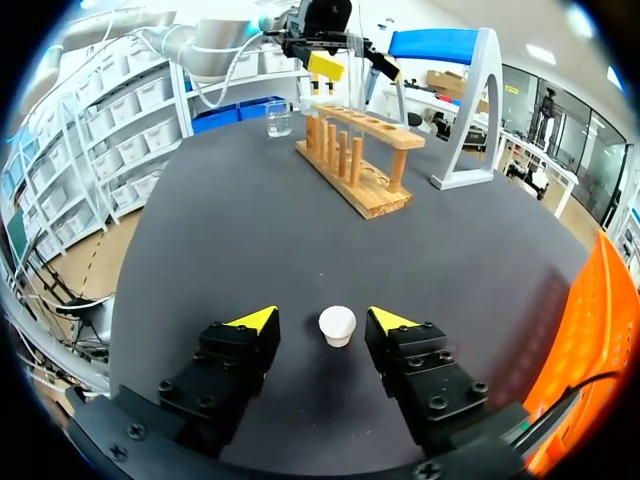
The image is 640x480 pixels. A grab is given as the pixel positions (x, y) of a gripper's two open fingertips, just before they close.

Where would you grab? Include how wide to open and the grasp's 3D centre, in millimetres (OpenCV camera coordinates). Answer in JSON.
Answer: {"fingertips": [[304, 330], [368, 334]], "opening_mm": 42, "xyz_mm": [8, 65, 127]}

